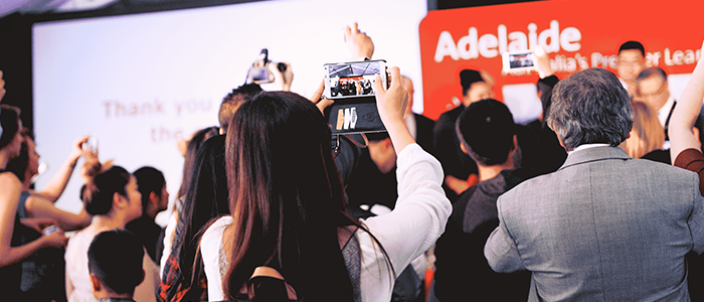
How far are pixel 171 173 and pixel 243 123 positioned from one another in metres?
2.40

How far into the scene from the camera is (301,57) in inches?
120

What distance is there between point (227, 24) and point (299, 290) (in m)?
2.57

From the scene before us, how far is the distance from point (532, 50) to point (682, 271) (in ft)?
4.86

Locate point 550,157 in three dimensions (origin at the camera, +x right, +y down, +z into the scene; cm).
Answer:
(109, 4, 264)

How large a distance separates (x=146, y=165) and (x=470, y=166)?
205 cm

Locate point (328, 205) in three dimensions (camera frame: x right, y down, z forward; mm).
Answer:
(-46, 107, 938)

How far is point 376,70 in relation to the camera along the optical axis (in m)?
1.39

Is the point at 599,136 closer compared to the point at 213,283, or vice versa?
the point at 213,283

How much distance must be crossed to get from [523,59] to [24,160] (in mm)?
2980

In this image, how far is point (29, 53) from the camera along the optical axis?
333 centimetres

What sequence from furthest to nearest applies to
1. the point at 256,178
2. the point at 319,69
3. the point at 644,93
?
1. the point at 319,69
2. the point at 644,93
3. the point at 256,178

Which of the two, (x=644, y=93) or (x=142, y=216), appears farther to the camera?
(x=142, y=216)

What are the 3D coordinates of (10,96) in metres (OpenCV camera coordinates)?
(-2.34, -0.38, 3.31)

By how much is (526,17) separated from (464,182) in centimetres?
98

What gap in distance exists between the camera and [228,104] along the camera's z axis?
6.81ft

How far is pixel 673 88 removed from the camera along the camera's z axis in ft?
8.38

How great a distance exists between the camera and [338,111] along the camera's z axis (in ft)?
4.57

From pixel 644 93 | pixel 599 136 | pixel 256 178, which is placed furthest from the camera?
pixel 644 93

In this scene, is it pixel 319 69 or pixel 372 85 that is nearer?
pixel 372 85

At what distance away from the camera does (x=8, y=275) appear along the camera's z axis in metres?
2.67

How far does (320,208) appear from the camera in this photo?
927mm

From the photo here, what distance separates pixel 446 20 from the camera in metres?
2.75
